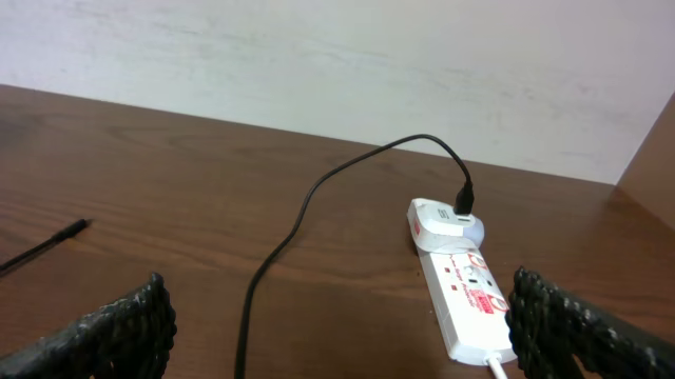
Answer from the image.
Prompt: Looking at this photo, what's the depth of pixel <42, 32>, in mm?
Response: 537 mm

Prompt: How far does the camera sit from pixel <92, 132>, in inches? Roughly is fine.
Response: 20 in

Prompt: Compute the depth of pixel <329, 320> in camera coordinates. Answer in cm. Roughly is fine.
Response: 29 cm

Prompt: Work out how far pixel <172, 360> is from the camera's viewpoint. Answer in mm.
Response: 239 mm

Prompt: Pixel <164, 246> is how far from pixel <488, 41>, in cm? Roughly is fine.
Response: 54 cm

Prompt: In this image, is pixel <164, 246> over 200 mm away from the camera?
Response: yes

